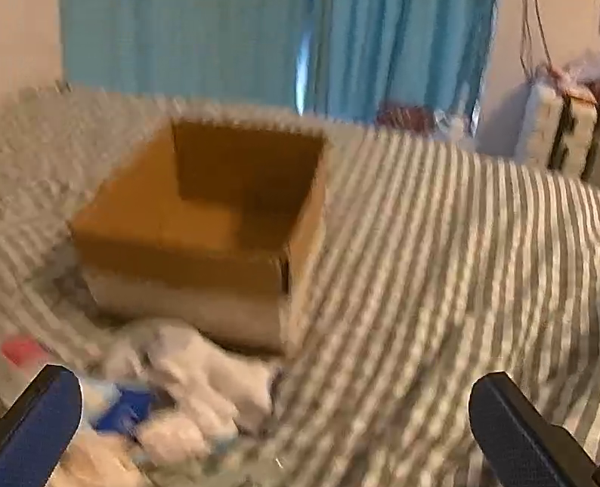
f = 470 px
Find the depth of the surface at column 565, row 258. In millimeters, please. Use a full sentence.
The camera sees the surface at column 565, row 258 at a depth of 454 mm.
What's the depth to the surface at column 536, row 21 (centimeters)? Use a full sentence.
The surface at column 536, row 21 sits 176.9 cm from the camera.
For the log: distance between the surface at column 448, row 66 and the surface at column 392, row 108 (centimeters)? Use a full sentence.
The distance separating the surface at column 448, row 66 and the surface at column 392, row 108 is roughly 36.6 cm.
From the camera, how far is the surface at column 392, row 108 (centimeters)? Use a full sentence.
The distance between the lens and the surface at column 392, row 108 is 229.2 cm.
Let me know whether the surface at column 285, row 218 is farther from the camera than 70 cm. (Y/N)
N
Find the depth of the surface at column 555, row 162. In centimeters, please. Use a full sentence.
Seen from the camera, the surface at column 555, row 162 lies at a depth of 164.7 cm.
